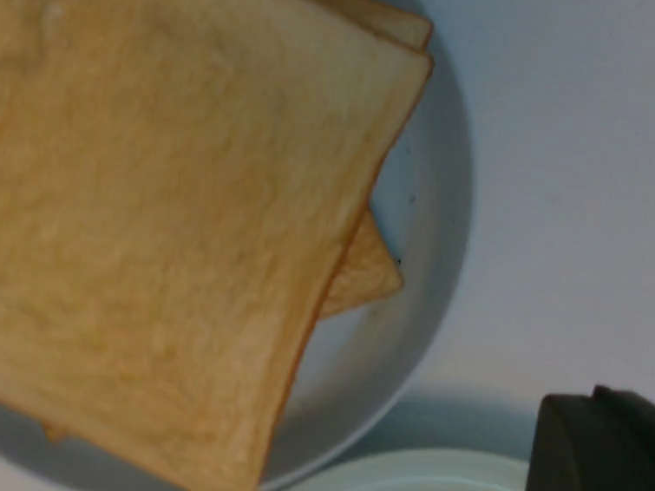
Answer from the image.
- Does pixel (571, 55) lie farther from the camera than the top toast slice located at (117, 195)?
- Yes
